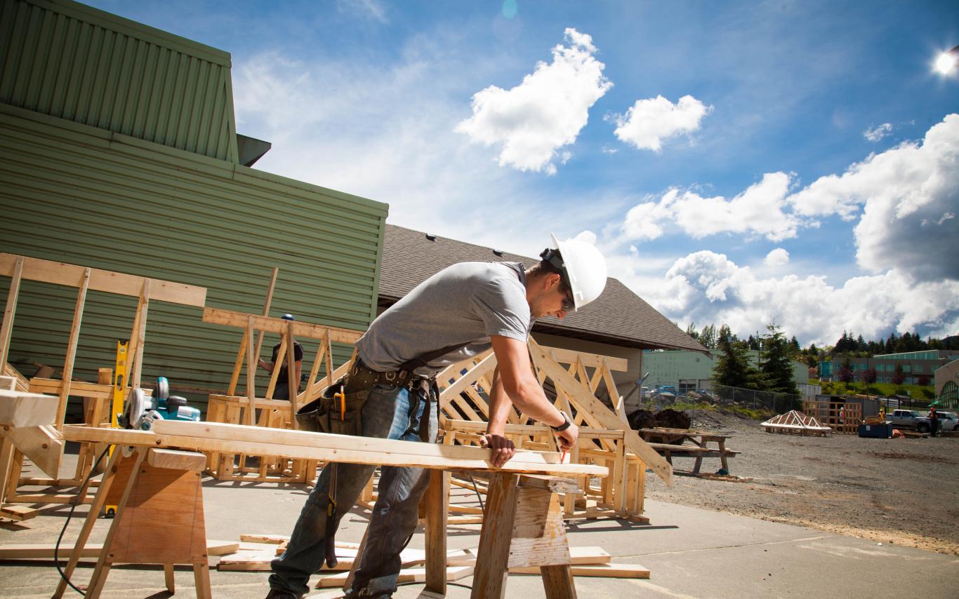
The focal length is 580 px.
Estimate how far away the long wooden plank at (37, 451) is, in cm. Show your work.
Edge pixels: (0, 426), (58, 476)
Actual size ≈ 24.2 cm
Size in pixels = √((58 − 0)² + (476 − 426)²) = 77 px
Depth = focal length × actual size / size in pixels = 580 × 24.2 / 77 = 182.3 cm
